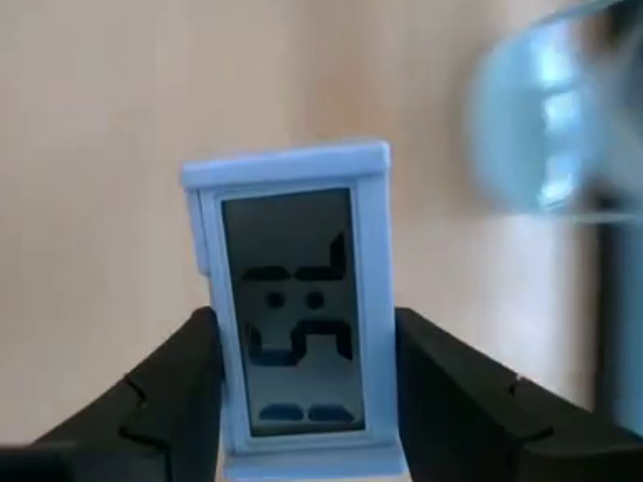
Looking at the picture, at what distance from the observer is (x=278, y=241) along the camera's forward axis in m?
0.090

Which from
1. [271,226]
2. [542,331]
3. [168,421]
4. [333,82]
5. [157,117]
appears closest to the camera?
[168,421]

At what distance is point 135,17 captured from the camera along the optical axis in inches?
7.48

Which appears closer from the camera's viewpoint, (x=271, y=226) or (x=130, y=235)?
(x=271, y=226)

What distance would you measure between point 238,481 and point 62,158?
0.129m

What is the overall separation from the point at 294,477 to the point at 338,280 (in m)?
0.039

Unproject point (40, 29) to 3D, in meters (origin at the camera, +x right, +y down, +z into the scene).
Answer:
(-0.094, -0.071, 0.170)

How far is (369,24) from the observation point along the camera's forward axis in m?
0.257

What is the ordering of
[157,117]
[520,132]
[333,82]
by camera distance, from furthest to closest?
1. [520,132]
2. [333,82]
3. [157,117]

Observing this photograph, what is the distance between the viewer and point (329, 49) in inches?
9.59

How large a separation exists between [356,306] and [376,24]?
202 mm

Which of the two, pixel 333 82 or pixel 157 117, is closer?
pixel 157 117

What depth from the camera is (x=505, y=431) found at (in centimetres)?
6.5

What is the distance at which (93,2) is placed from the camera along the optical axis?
181 mm

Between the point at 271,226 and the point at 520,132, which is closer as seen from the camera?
the point at 271,226

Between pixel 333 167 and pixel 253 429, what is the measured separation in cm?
5.0

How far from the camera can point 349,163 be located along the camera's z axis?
0.285 feet

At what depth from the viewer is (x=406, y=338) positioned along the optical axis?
0.093 metres

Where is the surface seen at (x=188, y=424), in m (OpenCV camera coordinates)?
(-0.017, 0.023, 0.067)

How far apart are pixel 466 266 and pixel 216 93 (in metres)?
0.168

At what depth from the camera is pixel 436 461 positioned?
3.27 inches

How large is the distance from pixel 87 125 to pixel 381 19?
0.495 feet

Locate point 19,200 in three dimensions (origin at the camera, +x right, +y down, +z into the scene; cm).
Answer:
(-10.0, -1.4, 16.8)
